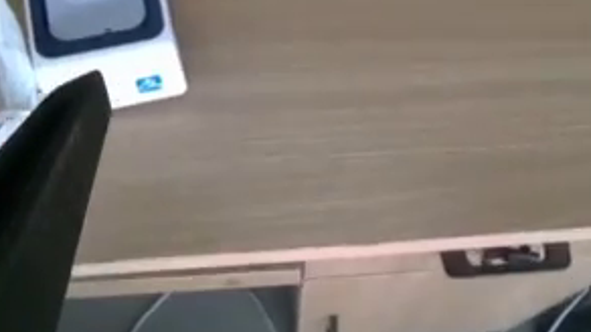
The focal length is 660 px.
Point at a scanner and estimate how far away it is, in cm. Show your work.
Position in the image: (96, 5)
Edge pixels: (31, 34), (167, 3)
Span in pixels = √((167 − 31)² + (34 − 3)²) = 139 px
Real span ≈ 9.4 cm
Distance = focal length × real span ÷ span in pixels = 660 × 9.4 ÷ 139 = 44.6 cm
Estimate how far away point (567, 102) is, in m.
0.502
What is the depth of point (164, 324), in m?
1.135
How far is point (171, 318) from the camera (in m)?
1.141
